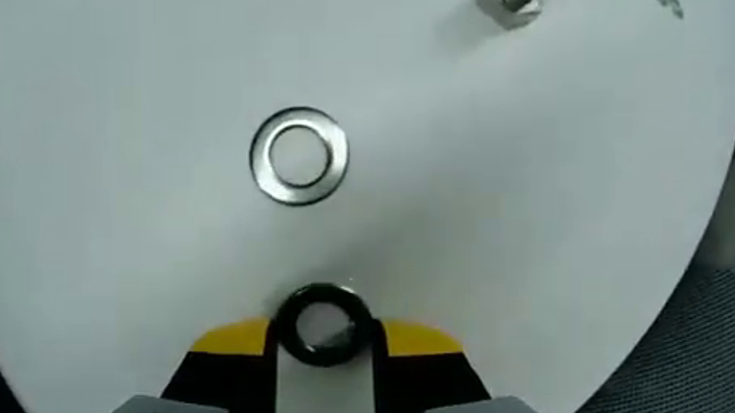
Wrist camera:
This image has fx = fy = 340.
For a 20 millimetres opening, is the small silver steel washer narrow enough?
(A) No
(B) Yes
A
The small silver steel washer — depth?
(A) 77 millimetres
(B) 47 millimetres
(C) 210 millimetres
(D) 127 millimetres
D
